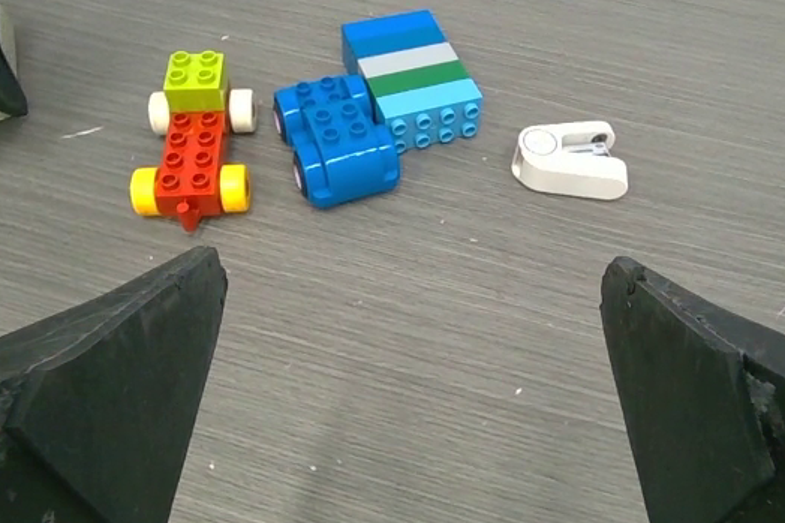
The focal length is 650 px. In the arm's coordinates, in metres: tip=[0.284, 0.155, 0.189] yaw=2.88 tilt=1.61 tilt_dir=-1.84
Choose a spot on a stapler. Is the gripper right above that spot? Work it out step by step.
Stapler: pixel (565, 164)
Spot straight below the gripper: (405, 504)
Offset right in the image: about 0.090 m
Offset up in the image: about 0.181 m
Image right, in the arm's axes = (cos(yaw), sin(yaw)) = (cos(2.88), sin(2.88)) = (-0.966, 0.259)
Image up, in the arm's axes = (-sin(yaw), cos(yaw)) = (-0.259, -0.966)
Move = offset right * image right + offset up * image up = 0.090 * (-0.966, 0.259) + 0.181 * (-0.259, -0.966) = (-0.134, -0.152) m
Goal = tip + move = (0.284, 0.155) + (-0.134, -0.152) = (0.150, 0.003) m
Distance to move = sqrt((-0.134)^2 + (-0.152)^2) = 0.203 m
Lined up (within 0.02 m)? 0.203 >= 0.02, so no
